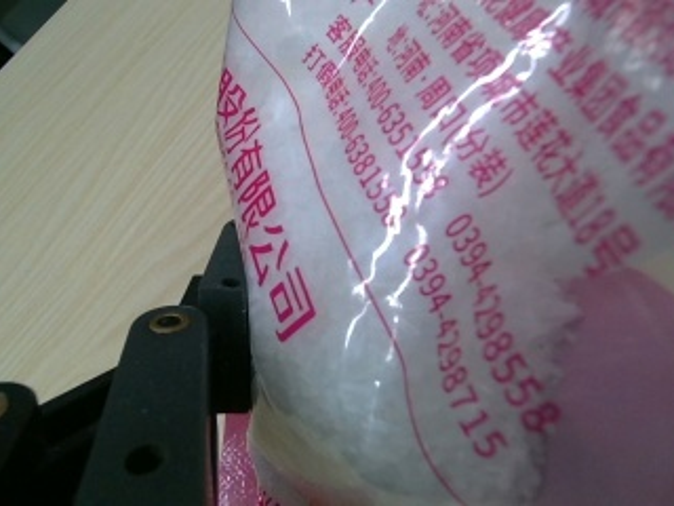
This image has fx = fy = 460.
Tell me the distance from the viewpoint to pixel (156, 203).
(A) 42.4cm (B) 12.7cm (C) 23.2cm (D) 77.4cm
C
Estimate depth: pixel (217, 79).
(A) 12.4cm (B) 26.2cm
B
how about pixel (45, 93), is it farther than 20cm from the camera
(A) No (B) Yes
B
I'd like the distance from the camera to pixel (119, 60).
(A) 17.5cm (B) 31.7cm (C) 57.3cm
B
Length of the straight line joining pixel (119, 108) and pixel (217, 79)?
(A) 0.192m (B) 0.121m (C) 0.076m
C
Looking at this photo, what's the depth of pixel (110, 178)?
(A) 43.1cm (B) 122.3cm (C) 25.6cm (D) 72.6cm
C
